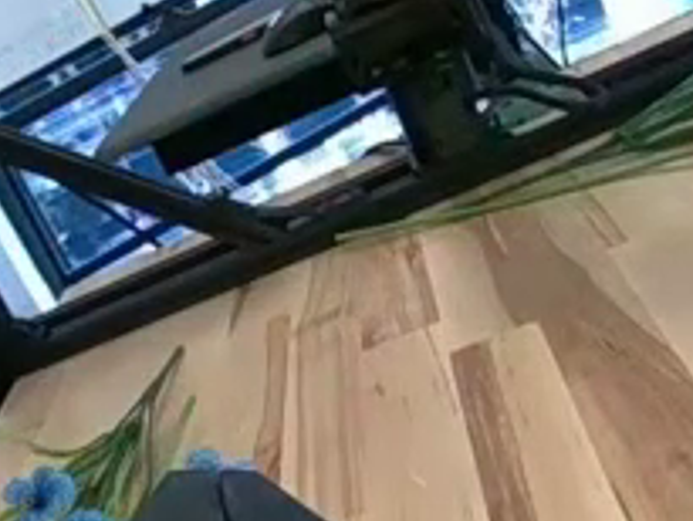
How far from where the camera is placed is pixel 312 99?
3.788 ft

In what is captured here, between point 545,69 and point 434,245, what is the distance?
0.568 feet

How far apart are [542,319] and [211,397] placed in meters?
0.189

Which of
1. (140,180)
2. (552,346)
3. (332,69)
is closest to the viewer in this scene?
(552,346)

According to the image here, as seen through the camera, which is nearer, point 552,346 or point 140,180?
point 552,346

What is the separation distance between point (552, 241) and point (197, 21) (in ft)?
9.420

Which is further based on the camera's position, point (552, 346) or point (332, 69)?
point (332, 69)

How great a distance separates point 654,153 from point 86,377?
38.6 cm

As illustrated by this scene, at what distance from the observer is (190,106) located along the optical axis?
118.2 cm

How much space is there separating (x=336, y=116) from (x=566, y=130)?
0.500 meters

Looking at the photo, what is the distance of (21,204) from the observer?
3488mm

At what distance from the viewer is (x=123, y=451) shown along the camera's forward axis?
0.570m

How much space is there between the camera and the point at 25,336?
2.639 ft

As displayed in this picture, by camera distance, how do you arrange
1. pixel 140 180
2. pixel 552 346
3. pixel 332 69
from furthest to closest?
pixel 332 69, pixel 140 180, pixel 552 346

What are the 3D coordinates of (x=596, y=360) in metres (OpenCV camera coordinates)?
(0.104, 0.044, 0.501)

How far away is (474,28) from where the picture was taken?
75.1 cm

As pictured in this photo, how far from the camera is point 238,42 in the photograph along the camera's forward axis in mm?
1365

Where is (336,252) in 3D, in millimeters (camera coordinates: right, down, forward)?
(-10, -5, 762)

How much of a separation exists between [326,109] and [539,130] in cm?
48.2

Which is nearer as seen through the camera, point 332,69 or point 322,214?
point 322,214

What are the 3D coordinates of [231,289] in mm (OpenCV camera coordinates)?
(-84, 21, 788)

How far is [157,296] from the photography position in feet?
2.613

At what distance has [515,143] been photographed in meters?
0.760
